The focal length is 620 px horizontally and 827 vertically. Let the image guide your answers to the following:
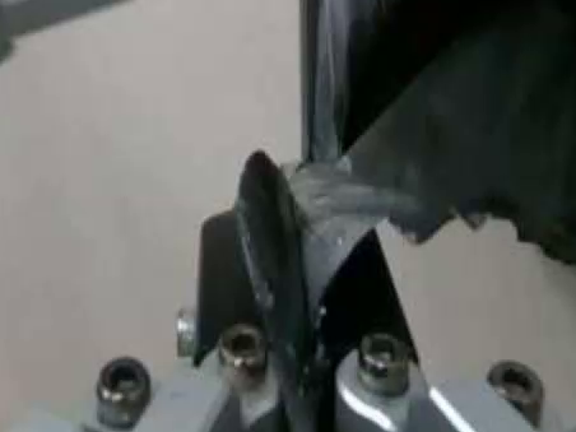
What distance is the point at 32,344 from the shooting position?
3.292 feet

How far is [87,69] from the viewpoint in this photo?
635 mm

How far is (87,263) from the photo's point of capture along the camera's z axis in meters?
0.777

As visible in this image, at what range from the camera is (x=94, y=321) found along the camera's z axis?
820 mm

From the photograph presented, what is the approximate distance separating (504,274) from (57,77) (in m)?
0.498

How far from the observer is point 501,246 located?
1.356 ft

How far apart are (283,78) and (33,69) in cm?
38.2

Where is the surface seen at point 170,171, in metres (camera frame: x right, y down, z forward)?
(-0.118, -0.033, 0.603)

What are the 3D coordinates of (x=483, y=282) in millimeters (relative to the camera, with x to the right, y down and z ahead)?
(129, 33, 430)

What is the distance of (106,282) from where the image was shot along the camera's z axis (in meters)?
0.760

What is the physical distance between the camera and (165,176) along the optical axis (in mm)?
611

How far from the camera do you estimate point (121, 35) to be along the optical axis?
579 mm

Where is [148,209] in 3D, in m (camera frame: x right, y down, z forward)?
(-0.150, -0.005, 0.648)

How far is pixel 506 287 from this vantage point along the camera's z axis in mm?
421
